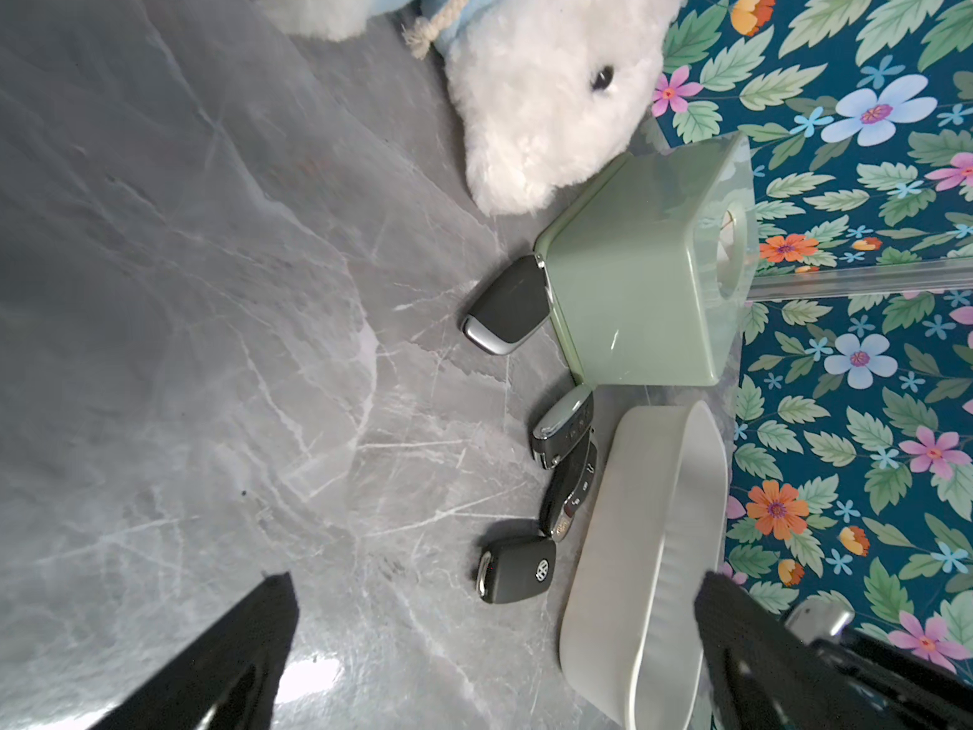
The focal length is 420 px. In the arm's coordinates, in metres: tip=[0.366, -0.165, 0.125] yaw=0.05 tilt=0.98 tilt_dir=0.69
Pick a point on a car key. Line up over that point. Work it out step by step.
Car key: at (518, 559)
Going straight down, the gripper lands at: (291, 505)
Gap right in the image ≈ 0.126 m
Gap up in the image ≈ -0.054 m
Image right, in the arm's axes = (cos(yaw), sin(yaw)) = (cos(0.05), sin(0.05)) = (0.999, 0.050)
Image up, in the arm's axes = (-sin(yaw), cos(yaw)) = (-0.050, 0.999)
Move = gap right * image right + gap up * image up = 0.126 * (0.999, 0.050) + (-0.054) * (-0.050, 0.999) = (0.129, -0.048) m
Goal = tip + move = (0.366, -0.165) + (0.129, -0.048) = (0.495, -0.213) m
Distance to move = sqrt(0.129^2 + (-0.048)^2) = 0.138 m
Lined up before the move (within 0.02 m)? 0.138 >= 0.02, so no
